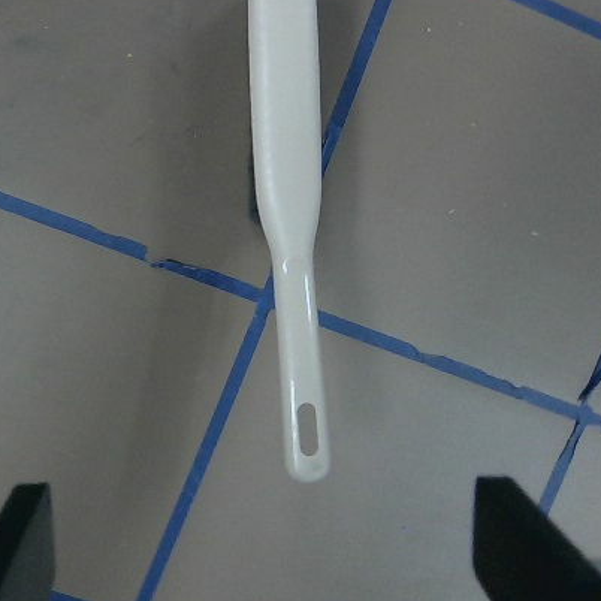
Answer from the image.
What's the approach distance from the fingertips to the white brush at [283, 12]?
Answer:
24 cm
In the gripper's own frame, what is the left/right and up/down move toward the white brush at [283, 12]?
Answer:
3 cm right / 17 cm up
